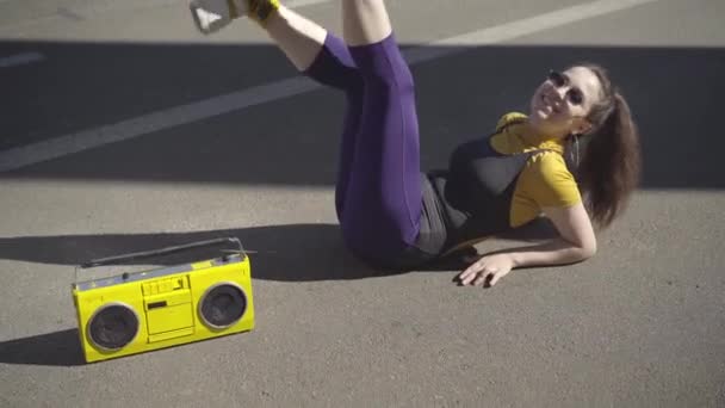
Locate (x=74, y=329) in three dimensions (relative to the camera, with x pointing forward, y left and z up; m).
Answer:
(3.12, 0.99, -0.43)

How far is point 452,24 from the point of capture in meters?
6.07

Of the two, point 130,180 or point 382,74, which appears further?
point 130,180

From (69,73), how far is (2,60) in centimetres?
52

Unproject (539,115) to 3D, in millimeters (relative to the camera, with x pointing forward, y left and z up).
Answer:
(3344, -651, 327)

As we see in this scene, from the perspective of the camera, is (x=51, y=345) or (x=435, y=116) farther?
(x=435, y=116)

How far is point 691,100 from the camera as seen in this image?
198 inches

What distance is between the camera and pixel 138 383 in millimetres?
2865

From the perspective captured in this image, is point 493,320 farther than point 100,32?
No

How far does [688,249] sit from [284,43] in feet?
5.98

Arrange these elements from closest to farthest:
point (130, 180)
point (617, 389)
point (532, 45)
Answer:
point (617, 389)
point (130, 180)
point (532, 45)

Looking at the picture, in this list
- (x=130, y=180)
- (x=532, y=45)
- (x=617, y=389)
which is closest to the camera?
(x=617, y=389)

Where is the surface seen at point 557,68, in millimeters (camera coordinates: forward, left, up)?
(5379, -1153, 801)

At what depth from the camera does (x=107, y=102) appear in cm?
495

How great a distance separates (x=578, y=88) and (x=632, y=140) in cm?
29

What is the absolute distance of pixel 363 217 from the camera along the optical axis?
3.25m

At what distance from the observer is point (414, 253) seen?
335 cm

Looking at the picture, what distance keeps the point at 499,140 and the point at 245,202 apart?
121 cm

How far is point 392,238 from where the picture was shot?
3.27 m

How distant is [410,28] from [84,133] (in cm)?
237

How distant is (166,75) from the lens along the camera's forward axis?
527 cm

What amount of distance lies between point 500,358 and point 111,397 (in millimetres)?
1256

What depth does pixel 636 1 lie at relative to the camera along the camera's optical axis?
6.60m
